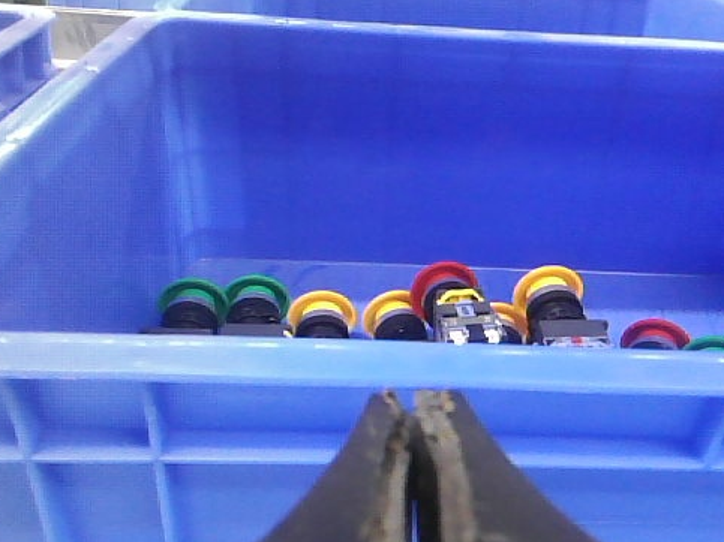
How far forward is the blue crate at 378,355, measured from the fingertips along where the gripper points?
5.1 centimeters
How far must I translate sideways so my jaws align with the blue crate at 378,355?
Left 0.6 centimeters
